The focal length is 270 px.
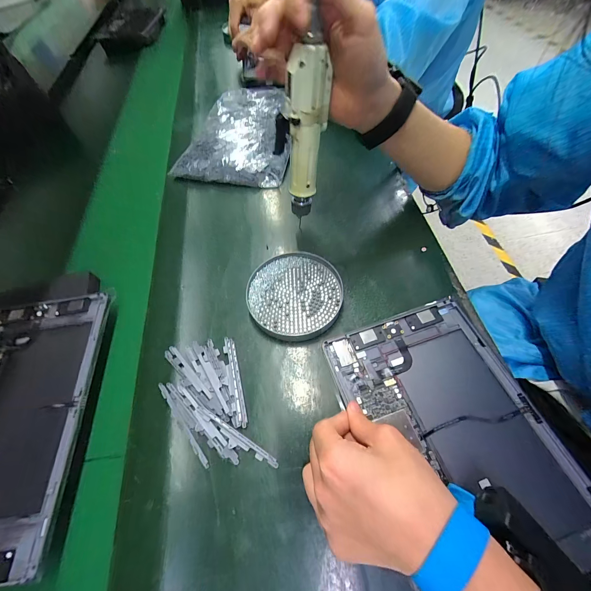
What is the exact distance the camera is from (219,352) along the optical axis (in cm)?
30.8

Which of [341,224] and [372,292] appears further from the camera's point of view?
[341,224]

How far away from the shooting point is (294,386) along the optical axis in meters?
0.286

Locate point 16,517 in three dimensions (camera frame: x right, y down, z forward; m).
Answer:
(-0.232, 0.185, 0.227)

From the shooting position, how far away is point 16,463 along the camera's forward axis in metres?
0.252

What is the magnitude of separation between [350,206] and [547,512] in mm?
399

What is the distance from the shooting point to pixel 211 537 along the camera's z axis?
0.234m

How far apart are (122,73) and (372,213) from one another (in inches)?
34.66

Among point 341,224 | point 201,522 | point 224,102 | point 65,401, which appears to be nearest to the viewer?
point 201,522

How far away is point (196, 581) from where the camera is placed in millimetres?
220

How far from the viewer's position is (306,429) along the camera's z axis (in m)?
0.263

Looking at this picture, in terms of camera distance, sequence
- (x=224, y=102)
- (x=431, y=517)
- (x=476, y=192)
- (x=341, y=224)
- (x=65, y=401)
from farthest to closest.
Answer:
(x=224, y=102) → (x=341, y=224) → (x=476, y=192) → (x=65, y=401) → (x=431, y=517)

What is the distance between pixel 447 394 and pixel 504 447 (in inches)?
2.38

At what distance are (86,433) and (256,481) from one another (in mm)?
170

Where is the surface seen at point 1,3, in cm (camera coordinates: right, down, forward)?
(-108.2, -107.7, 100.6)

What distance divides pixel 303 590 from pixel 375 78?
435 millimetres

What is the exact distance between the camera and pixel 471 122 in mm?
344

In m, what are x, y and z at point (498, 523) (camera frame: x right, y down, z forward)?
(0.142, 0.159, 0.191)

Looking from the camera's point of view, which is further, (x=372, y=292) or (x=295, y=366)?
(x=372, y=292)

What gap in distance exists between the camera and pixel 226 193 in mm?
445

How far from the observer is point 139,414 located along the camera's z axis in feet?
0.922

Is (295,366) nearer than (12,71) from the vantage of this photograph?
Yes

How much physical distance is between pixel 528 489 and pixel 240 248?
39.9cm
